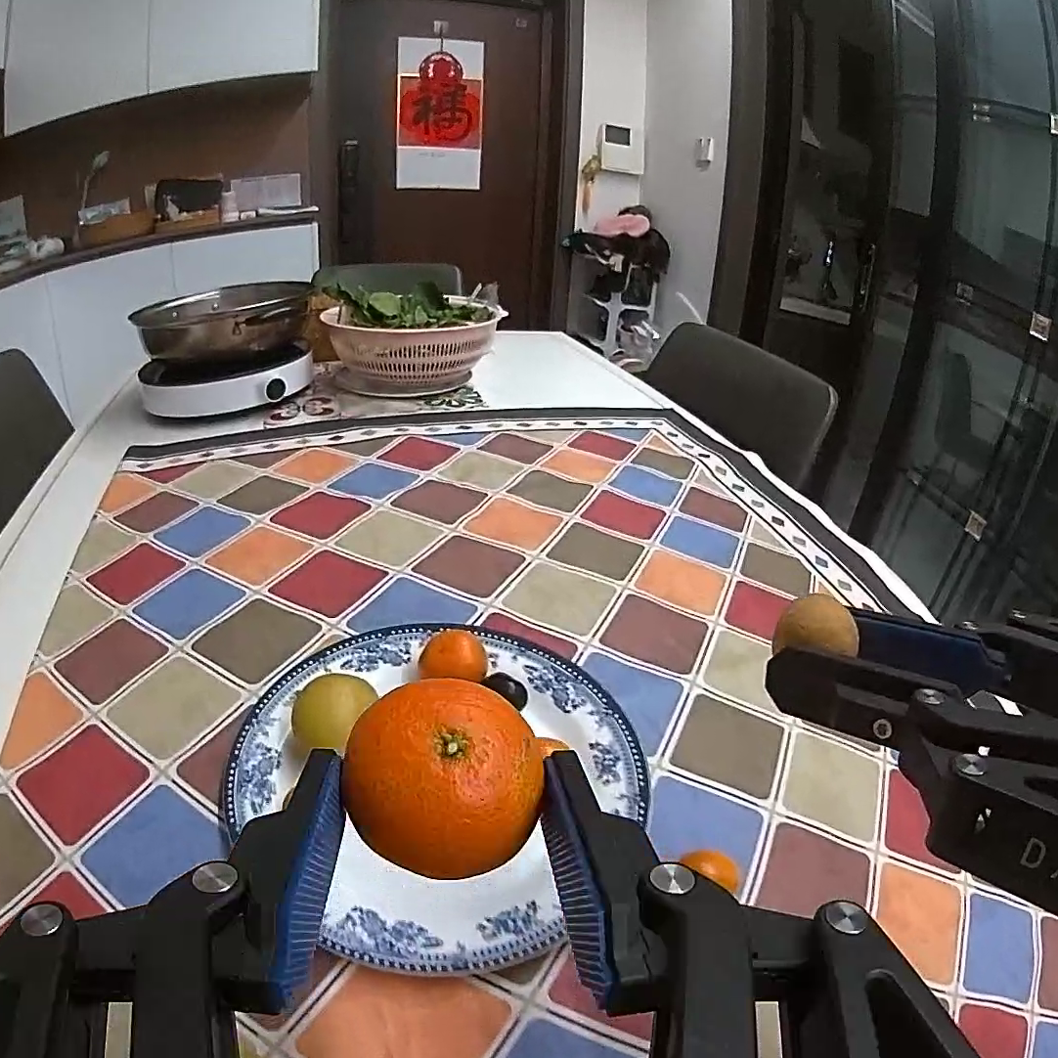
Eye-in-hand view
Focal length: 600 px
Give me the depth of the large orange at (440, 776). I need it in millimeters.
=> Close to 97 millimeters.
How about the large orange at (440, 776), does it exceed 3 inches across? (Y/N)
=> N
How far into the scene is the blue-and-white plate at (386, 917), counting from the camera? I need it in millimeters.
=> Roughly 236 millimeters.
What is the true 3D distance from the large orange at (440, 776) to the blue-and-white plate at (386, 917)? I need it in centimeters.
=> Approximately 17.5 centimeters.
